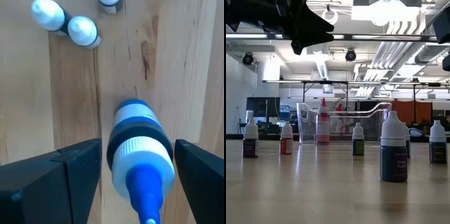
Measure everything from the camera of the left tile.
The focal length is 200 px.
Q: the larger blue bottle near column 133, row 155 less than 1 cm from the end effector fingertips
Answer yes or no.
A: no
